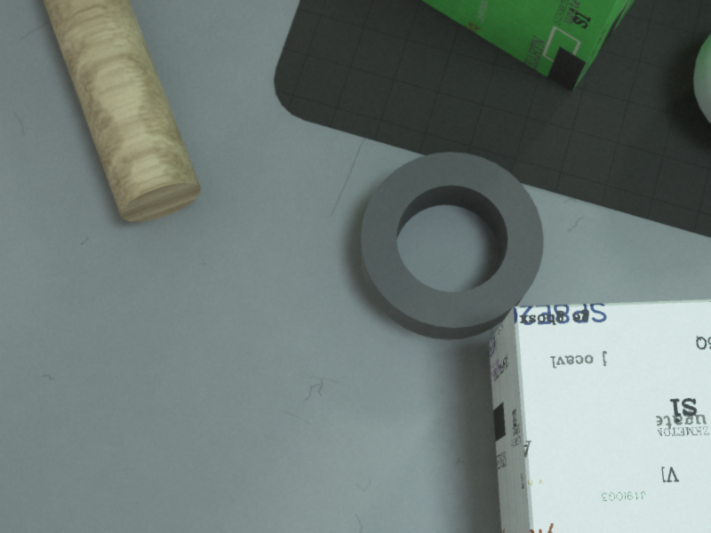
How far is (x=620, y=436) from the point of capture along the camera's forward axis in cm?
25.1

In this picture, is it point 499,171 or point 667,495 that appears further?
point 499,171

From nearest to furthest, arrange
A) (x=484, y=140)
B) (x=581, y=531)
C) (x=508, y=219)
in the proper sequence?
(x=581, y=531)
(x=508, y=219)
(x=484, y=140)

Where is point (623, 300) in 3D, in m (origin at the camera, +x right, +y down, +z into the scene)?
(0.081, 0.010, 0.314)

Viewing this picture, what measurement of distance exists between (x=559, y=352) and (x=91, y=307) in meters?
0.143

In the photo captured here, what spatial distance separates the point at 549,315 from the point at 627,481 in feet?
0.143

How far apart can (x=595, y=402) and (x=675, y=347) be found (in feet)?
0.081

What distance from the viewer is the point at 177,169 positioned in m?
0.301

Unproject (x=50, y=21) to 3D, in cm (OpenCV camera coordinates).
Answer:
(-9.9, -8.0, 33.7)

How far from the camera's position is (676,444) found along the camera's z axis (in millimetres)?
250

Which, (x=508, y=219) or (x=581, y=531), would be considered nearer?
(x=581, y=531)

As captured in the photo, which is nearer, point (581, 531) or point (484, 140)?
point (581, 531)

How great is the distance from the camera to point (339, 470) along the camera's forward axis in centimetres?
30.2

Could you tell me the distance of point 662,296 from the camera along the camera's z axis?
1.030ft

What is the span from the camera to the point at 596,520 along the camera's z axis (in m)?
0.246

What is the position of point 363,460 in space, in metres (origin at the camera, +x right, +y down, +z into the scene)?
(0.002, 0.056, 0.302)

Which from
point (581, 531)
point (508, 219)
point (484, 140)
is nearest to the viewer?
point (581, 531)

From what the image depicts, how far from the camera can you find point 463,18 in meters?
0.330

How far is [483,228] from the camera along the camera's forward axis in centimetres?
32.0

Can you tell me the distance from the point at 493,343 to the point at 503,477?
0.038 meters

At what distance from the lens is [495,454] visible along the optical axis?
303mm

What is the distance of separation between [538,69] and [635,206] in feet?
0.174

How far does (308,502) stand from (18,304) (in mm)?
106
